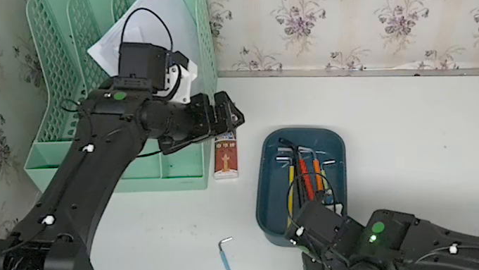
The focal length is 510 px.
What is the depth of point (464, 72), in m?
1.260
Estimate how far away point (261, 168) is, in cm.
98.7
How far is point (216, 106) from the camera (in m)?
0.777
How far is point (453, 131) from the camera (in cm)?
110.9
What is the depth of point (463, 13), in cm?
116.2
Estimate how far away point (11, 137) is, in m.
0.989
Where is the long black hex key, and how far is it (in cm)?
(298, 189), 101.4 cm
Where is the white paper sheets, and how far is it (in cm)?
(161, 15), 76.1 cm
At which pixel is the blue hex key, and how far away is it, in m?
(226, 268), 0.924 m
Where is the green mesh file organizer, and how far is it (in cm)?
(66, 16), 97.5 cm
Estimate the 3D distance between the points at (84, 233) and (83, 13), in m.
0.669
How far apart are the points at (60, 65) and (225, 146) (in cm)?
39.8
